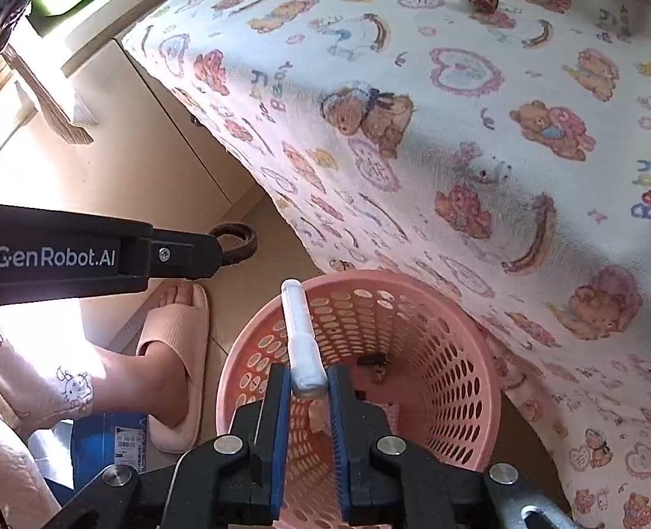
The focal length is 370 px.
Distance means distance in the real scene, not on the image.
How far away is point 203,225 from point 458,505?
0.561 meters

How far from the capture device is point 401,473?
6.7 cm

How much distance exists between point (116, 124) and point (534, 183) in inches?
16.03

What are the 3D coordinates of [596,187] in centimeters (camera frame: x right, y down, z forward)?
(9.2, -2.7, 9.8)

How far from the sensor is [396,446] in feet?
0.249

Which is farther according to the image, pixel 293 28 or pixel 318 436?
pixel 318 436

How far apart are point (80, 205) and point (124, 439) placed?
35.4 cm

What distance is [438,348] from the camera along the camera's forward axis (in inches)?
14.20

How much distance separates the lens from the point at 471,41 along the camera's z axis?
138 mm

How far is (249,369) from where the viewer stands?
336mm

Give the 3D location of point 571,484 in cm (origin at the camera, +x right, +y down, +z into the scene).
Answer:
(22.3, 19.1, 22.6)

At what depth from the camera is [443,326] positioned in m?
0.327

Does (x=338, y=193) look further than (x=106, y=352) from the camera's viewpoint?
No

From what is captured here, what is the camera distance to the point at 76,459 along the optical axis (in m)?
0.354

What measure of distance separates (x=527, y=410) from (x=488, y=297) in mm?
207

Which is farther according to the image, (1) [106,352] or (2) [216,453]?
(1) [106,352]

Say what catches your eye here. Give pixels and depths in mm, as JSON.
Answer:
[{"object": "pink basket", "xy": [458, 397], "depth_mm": 349}, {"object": "white tube", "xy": [301, 344], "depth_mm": 131}]

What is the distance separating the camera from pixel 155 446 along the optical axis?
1.607 ft
